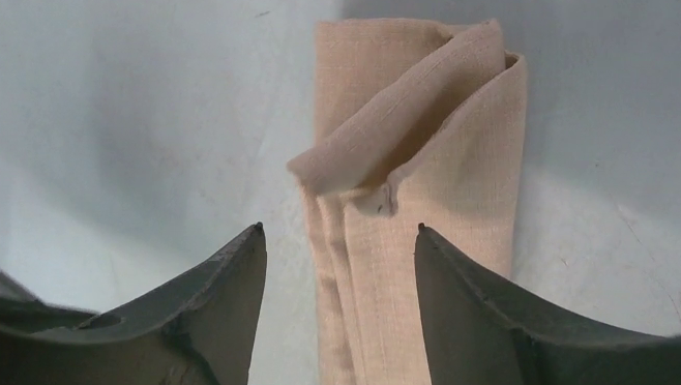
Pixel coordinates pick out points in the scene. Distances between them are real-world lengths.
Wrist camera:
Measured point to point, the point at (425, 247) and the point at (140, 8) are 0.194 meters apart.
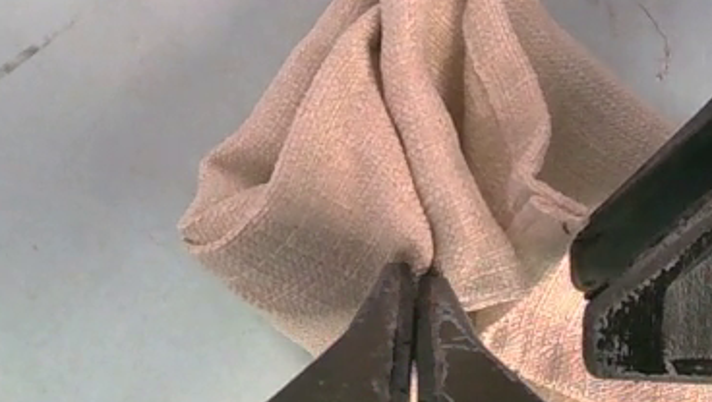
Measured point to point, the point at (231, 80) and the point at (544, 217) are 0.067 meters apart.
